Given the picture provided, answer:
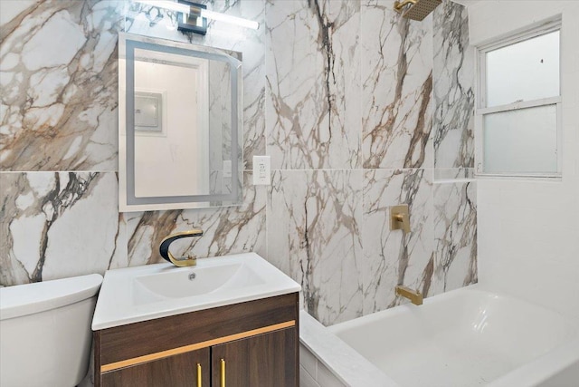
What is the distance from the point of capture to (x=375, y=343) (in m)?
1.88

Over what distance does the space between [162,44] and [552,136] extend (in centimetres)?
229

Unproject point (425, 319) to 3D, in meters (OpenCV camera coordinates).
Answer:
(0.86, 0.79, 2.07)

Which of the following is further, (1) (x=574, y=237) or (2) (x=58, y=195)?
(1) (x=574, y=237)

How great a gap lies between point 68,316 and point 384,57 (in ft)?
6.46

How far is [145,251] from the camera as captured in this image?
140 centimetres

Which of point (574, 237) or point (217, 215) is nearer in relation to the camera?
point (217, 215)

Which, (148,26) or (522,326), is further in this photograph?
(522,326)

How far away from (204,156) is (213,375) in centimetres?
88

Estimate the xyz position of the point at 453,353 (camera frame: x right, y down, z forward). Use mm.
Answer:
(1003, 978, 2010)

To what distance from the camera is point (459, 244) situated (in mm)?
2283

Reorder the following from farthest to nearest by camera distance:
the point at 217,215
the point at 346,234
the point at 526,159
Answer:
1. the point at 526,159
2. the point at 346,234
3. the point at 217,215

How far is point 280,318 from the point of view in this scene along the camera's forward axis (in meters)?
1.14

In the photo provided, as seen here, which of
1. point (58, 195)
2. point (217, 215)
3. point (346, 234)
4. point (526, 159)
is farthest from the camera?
point (526, 159)

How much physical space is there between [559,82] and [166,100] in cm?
228

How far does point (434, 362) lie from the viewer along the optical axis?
1917 mm

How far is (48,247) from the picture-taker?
1241 millimetres

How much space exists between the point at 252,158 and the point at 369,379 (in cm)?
105

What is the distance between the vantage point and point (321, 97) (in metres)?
1.76

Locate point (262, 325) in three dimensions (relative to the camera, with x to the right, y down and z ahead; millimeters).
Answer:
(-90, 444, 1105)

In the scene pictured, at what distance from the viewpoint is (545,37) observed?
210 centimetres

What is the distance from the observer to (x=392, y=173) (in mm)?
1988

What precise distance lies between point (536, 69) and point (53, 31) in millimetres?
2671
